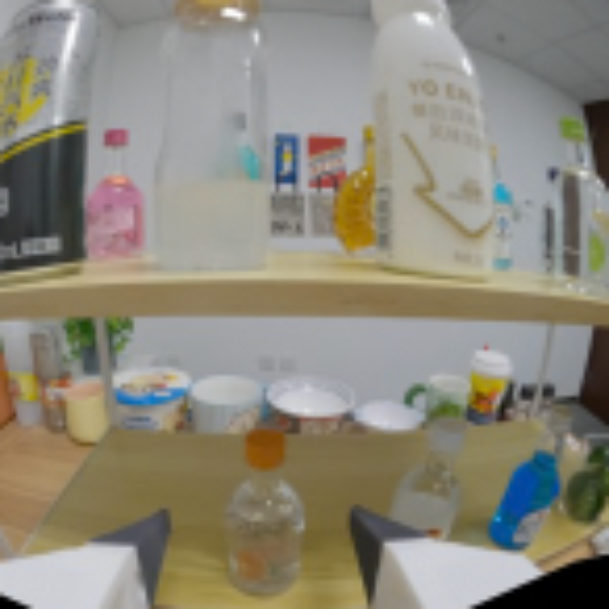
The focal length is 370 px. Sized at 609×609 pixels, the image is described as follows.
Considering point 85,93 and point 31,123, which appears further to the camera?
point 85,93

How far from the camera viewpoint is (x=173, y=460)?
27.2cm

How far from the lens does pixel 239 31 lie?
111mm

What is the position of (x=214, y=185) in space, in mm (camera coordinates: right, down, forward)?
(-29, -41, 118)

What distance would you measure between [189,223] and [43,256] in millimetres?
62

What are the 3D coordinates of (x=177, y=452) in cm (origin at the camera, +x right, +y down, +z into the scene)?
(-10.9, 13.0, 28.6)

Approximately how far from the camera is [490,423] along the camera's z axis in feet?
2.07

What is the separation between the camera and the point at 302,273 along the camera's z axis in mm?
127

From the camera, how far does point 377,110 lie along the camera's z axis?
137 mm

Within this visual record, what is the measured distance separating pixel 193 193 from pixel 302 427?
0.47 metres

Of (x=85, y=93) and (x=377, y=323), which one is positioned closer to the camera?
(x=85, y=93)

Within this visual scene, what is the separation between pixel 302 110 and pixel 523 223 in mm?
1545

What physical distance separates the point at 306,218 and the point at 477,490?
69.88 inches

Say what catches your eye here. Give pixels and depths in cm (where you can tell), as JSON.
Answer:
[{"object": "orange-capped bottle", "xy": [264, 531], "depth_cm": 14.1}, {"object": "clear bottle", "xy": [427, 498]}]

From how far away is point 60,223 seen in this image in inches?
4.68

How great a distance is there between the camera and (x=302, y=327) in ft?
6.60

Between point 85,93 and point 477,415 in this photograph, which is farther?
point 477,415

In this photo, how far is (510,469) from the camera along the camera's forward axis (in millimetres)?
267
